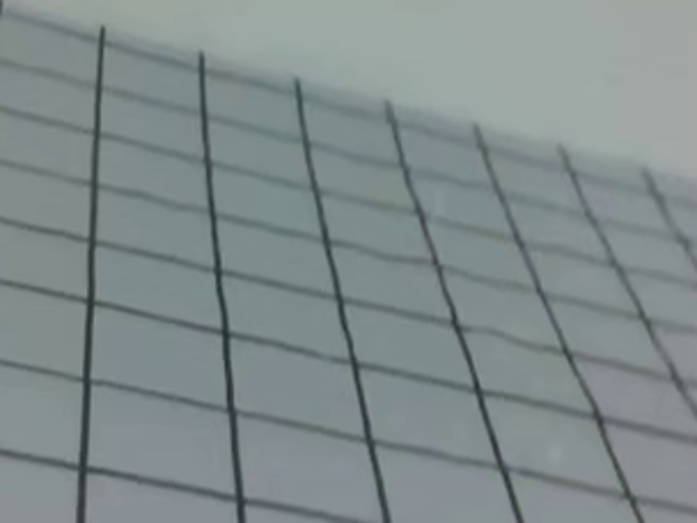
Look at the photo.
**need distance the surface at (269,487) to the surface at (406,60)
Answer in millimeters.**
320 mm.

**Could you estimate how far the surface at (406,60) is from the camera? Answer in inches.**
27.5 in.

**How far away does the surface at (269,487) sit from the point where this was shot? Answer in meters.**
0.434 m.

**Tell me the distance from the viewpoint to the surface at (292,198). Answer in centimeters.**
59.7 cm.

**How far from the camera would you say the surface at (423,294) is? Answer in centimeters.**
57.1 cm.

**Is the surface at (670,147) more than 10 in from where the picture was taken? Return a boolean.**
True

